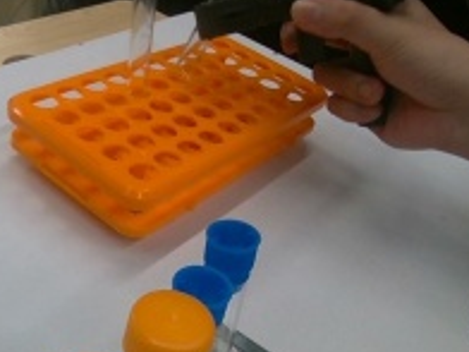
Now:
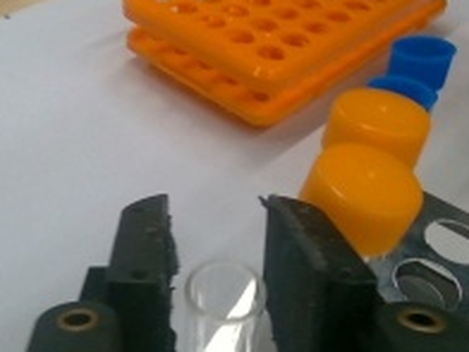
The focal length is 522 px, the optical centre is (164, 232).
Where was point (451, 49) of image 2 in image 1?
[255, 238]
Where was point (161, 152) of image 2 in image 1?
[32, 257]
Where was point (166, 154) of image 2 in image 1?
[37, 260]
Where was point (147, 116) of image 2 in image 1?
[23, 217]
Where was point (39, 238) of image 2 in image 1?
out of view
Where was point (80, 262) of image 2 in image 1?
out of view
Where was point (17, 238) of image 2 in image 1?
out of view
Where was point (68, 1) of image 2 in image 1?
out of view
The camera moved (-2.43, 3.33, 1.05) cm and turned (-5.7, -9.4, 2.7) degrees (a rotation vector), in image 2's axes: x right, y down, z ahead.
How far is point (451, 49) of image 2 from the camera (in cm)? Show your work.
Same point in image 1: (255, 238)
Lens distortion: small
Without the rotation = (255, 238) rotated by (5.7, 9.4, -2.7) degrees = (346, 178)
Parallax in y = 178 − 49 = 129 px
Pixels from centre = 178 − 232 = -54 px
Depth = (focal length × move down − pixels from centre × move ahead) ÷ parallax = (522 × 3.33 − (-54) × 1.05) ÷ 129 = (1738.26 − (-56.7)) ÷ 129 = 1794.96 ÷ 129 = 13.9 cm
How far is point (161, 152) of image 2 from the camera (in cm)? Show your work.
Same point in image 1: (32, 257)
Lens distortion: small
Without the rotation = (32, 257) rotated by (5.7, 9.4, -2.7) degrees = (120, 209)
Parallax in y = 209 − 152 = 57 px
Pixels from centre = 209 − 232 = -23 px
Depth = (focal length × move down − pixels from centre × move ahead) ÷ parallax = (522 × 3.33 − (-23) × 1.05) ÷ 57 = (1738.26 − (-24.15)) ÷ 57 = 1762.41 ÷ 57 = 30.9 cm
